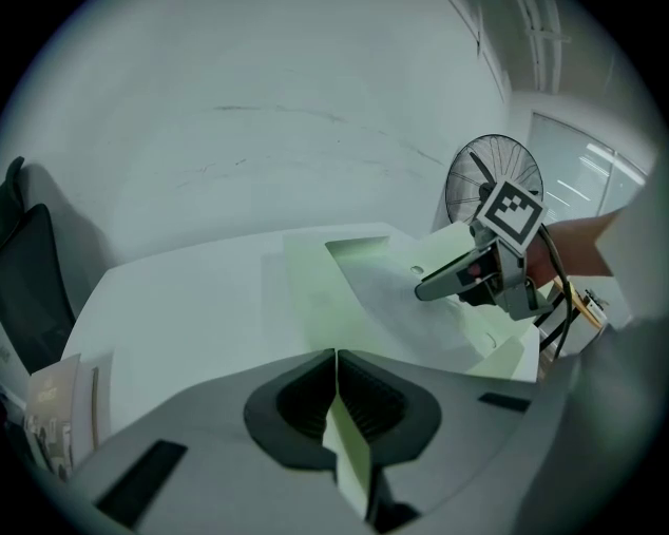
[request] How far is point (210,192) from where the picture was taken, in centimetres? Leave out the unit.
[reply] 31.7
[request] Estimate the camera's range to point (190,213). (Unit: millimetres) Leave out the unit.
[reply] 313
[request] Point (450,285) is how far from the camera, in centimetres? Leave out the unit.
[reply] 18.0
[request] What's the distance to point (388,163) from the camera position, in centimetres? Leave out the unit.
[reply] 53.3
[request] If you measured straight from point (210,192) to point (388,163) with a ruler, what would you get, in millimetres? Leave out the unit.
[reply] 600
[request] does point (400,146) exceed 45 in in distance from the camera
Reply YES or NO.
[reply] NO
